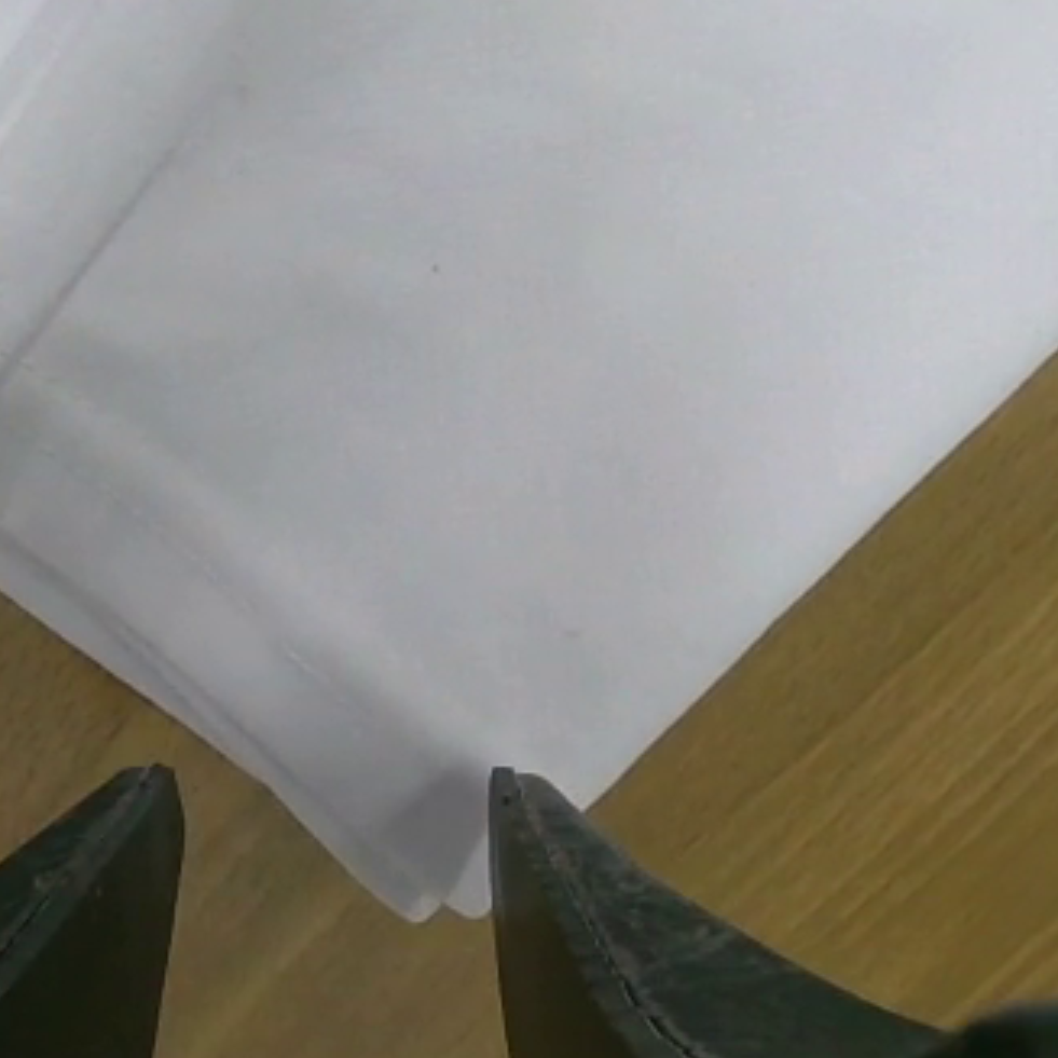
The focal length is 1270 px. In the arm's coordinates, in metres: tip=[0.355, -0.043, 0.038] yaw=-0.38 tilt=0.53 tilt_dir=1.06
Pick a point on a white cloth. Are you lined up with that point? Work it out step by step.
White cloth: at (406, 289)
Where the gripper would land: (325, 715)
Gap right in the image ~ 0.011 m
Gap up in the image ~ 0.055 m
Image right, in the arm's axes = (cos(yaw), sin(yaw)) = (cos(-0.38), sin(-0.38)) = (0.929, -0.371)
Image up, in the arm's axes = (-sin(yaw), cos(yaw)) = (0.371, 0.929)
Move = gap right * image right + gap up * image up = 0.011 * (0.929, -0.371) + 0.055 * (0.371, 0.929) = (0.031, 0.047) m
New position = tip + move = (0.355, -0.043) + (0.031, 0.047) = (0.386, 0.004) m
Length of the move = sqrt(0.031**2 + 0.047**2) = 0.056 m
Lined up (within 0.02 m)? 0.056 >= 0.02, so no
